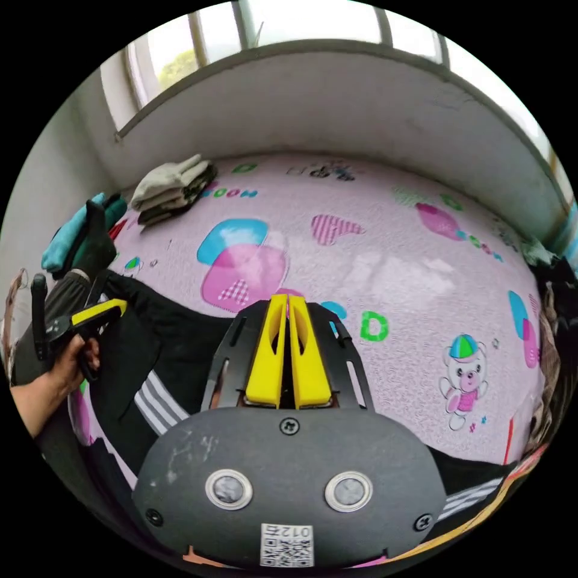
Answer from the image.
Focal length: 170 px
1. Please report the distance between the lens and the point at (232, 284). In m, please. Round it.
0.29 m
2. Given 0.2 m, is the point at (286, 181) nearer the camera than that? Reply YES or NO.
NO
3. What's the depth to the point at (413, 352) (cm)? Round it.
20 cm
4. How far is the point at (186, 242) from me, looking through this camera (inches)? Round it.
14 in
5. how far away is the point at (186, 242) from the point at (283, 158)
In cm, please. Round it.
51 cm
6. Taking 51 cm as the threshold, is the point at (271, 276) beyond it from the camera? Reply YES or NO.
NO
